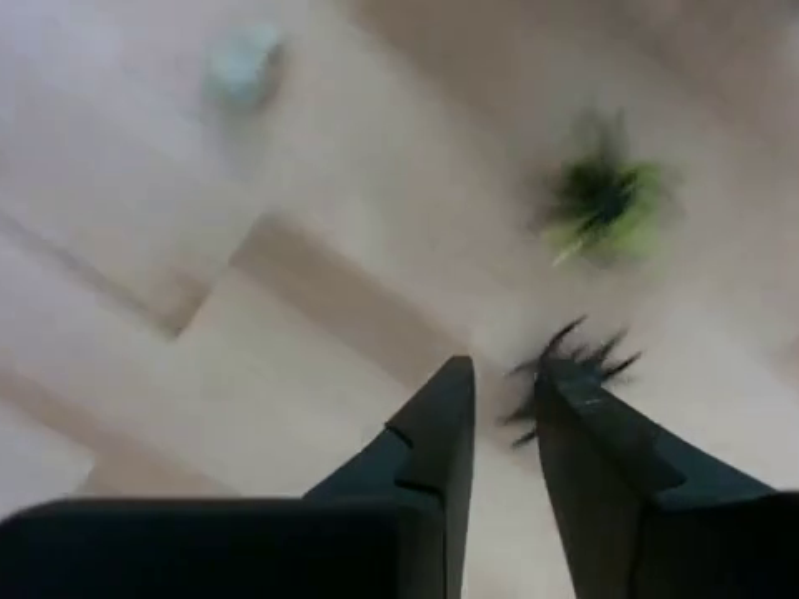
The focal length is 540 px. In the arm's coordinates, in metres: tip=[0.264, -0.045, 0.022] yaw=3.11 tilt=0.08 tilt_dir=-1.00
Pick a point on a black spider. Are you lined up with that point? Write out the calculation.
Black spider: at (610, 368)
Going straight down, the gripper lands at: (511, 332)
Gap right in the picture ≈ 0.026 m
Gap up in the picture ≈ -0.010 m
Picture right, in the arm's axes = (cos(yaw), sin(yaw)) = (cos(3.11), sin(3.11)) = (-1.000, 0.032)
Picture up, in the arm's axes = (-sin(yaw), cos(yaw)) = (-0.032, -1.000)
Move = gap right × picture right + gap up × picture up = 0.026 × (-1.000, 0.032) + (-0.010) × (-0.032, -1.000) = (-0.026, 0.011) m
New position = tip + move = (0.264, -0.045) + (-0.026, 0.011) = (0.238, -0.034) m
Distance to move = √((-0.026)² + 0.011²) = 0.028 m
Lined up (within 0.02 m)? 0.028 ≥ 0.02, so no
